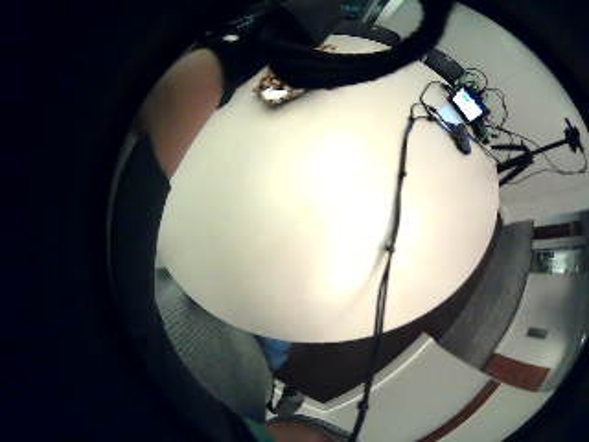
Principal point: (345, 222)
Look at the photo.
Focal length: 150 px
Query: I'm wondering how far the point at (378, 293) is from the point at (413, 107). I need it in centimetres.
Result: Around 40 cm
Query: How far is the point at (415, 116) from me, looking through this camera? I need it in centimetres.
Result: Around 27 cm
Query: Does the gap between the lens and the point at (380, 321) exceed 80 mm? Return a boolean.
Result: True
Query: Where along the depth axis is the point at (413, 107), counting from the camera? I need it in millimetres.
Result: Around 270 mm
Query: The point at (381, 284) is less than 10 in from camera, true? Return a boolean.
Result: True
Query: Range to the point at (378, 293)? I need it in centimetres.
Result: Around 19 cm
